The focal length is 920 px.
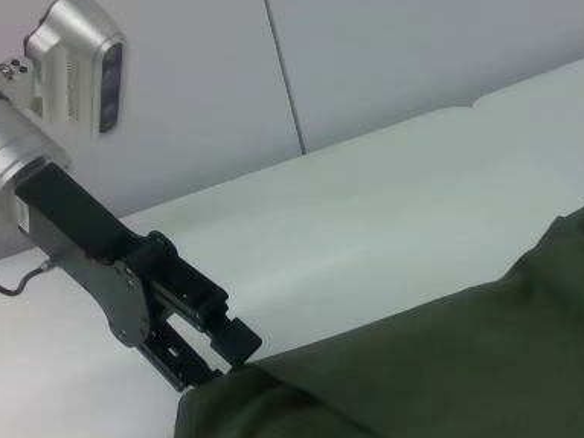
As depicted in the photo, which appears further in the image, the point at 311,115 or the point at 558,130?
the point at 311,115

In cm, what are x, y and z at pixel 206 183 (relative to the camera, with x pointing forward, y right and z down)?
(86.1, -7.9, -3.2)

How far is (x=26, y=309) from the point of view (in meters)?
0.680

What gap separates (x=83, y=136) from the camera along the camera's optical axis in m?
0.817

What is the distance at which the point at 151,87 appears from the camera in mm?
817

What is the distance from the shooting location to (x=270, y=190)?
2.571 ft

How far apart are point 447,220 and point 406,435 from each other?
0.799 feet

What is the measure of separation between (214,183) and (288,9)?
17.1cm

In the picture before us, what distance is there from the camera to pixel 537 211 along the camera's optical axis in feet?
2.023

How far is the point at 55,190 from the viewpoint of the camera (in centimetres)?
48.7

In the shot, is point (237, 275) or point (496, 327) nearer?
point (496, 327)

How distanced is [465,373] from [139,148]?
46.0cm

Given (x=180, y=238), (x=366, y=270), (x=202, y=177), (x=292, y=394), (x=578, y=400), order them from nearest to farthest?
(x=578, y=400) < (x=292, y=394) < (x=366, y=270) < (x=180, y=238) < (x=202, y=177)

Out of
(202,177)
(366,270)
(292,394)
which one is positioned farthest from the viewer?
(202,177)

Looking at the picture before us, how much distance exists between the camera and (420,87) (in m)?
0.889

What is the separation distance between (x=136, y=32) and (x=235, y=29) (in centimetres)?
8.5

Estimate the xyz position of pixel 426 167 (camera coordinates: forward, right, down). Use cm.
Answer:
(74.4, 10.9, -4.2)

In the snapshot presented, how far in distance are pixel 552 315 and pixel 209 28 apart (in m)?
0.447

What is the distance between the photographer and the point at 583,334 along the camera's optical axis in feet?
1.504

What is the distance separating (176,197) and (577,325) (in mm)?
470

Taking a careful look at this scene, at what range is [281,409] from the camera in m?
0.468

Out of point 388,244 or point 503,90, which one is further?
point 503,90

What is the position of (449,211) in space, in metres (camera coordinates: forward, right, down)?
(0.653, 0.112, -0.006)
